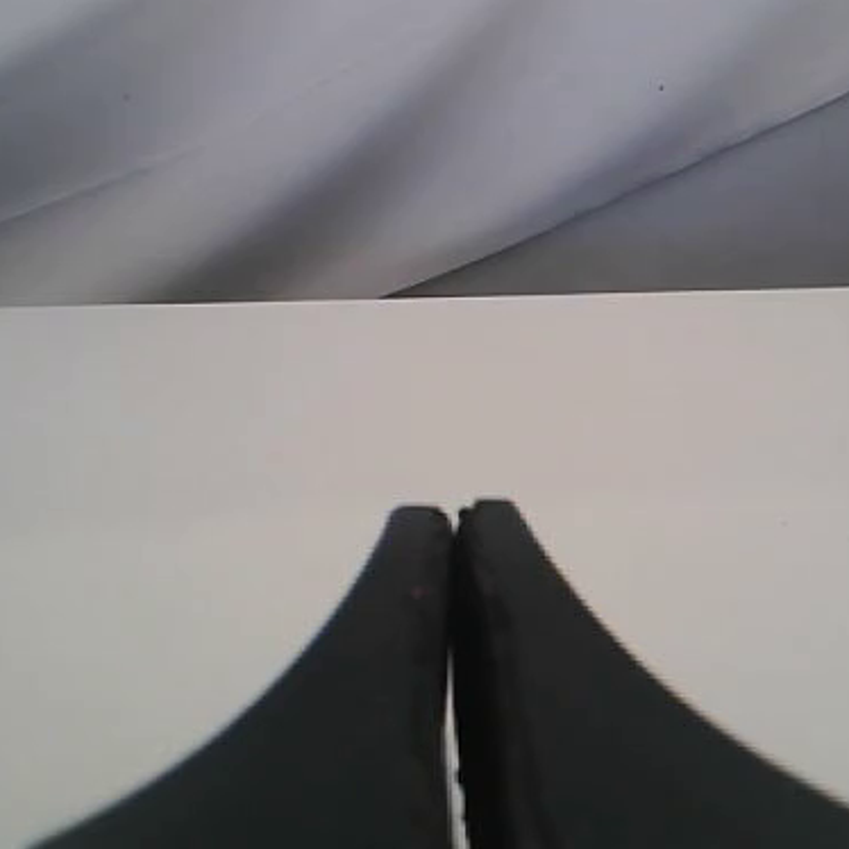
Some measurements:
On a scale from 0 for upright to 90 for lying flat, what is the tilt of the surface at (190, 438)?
90 deg.
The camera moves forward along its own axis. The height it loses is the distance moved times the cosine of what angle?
60 deg.
